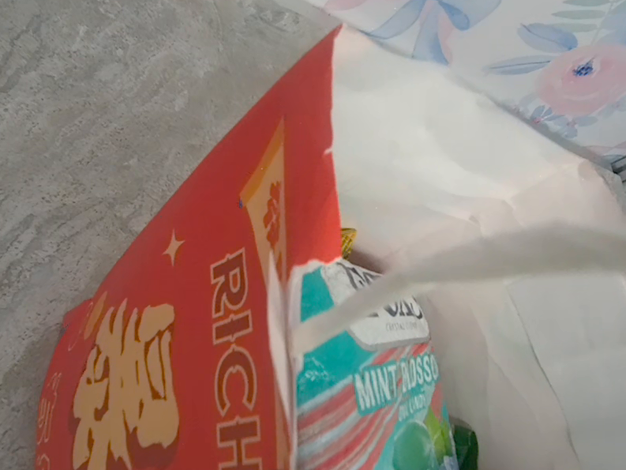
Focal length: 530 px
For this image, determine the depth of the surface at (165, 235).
It's 14.1 centimetres away.
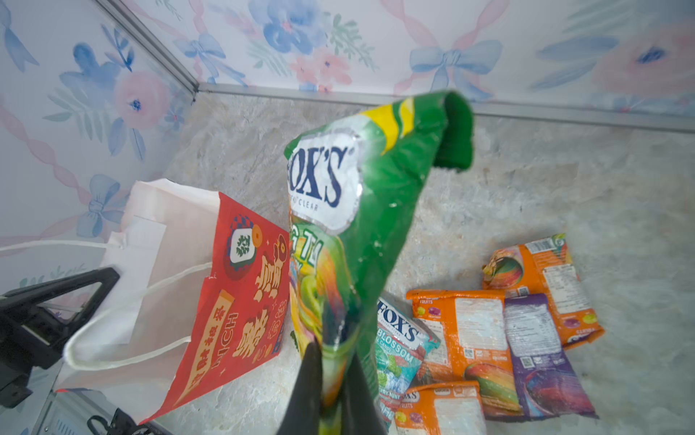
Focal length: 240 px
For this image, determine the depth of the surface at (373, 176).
It's 6.7 centimetres away.
